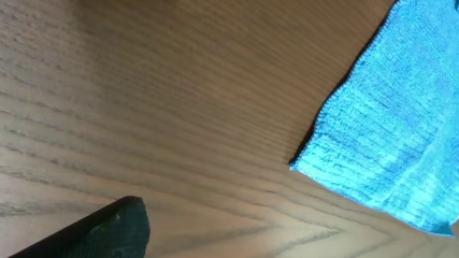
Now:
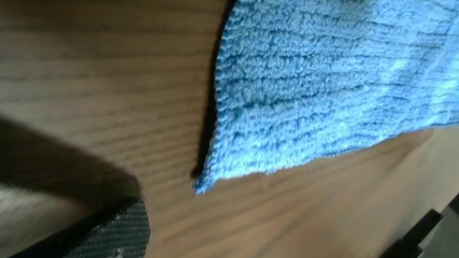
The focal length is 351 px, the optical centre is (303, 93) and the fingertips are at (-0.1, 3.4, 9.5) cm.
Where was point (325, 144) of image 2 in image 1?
[343, 185]
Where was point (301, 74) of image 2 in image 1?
[345, 134]
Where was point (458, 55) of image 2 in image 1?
[431, 175]
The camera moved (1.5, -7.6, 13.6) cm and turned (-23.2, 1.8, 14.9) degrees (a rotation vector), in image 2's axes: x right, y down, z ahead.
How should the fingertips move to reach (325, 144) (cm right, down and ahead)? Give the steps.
In image 1: (343, 185)
Lens distortion: small
Without the rotation = (343, 185) rotated by (23.2, -1.8, -14.9) degrees = (335, 30)
Parallax in y = 30 - 144 = -114 px
Pixels from centre = 30 - 93 = -63 px
Depth = (focal length * move down - pixels from centre * move ahead) / parallax = (351 * (-7.6) - (-63) * 13.6) / (-114) = (-2667.6 - (-856.8)) / (-114) = -1810.8 / (-114) = 15.9 cm
Right of the camera = (x - centre x) * depth / focal length = (325 - 303) * 15.9 / 351 = 1.0 cm
Down from the camera = (y - centre y) * depth / focal length = (144 - 93) * 15.9 / 351 = 2.3 cm
From the fingertips = (right, down, depth) - fingertips = (1.0, 2.3, 15.9) - (-0.1, 3.4, 9.5) = (1.1, -1.1, 6.4) cm
Between the fingers? no
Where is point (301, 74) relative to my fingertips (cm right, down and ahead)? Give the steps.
In image 1: (345, 134)
Lens distortion: small
Without the rotation = (345, 134) rotated by (23.2, -1.8, -14.9) degrees = (326, -21)
Parallax in y = -21 - 74 = -95 px
Pixels from centre = -21 - 93 = -114 px
Depth = (focal length * move down - pixels from centre * move ahead) / parallax = (351 * (-7.6) - (-114) * 13.6) / (-95) = (-2667.6 - (-1550.4)) / (-95) = -1117.2 / (-95) = 11.8 cm
Right of the camera = (x - centre x) * depth / focal length = (301 - 303) * 11.8 / 351 = -0.1 cm
Down from the camera = (y - centre y) * depth / focal length = (74 - 93) * 11.8 / 351 = -0.6 cm
From the fingertips = (right, down, depth) - fingertips = (-0.1, -0.6, 11.8) - (-0.1, 3.4, 9.5) = (0.0, -4.0, 2.3) cm
Between the fingers? no
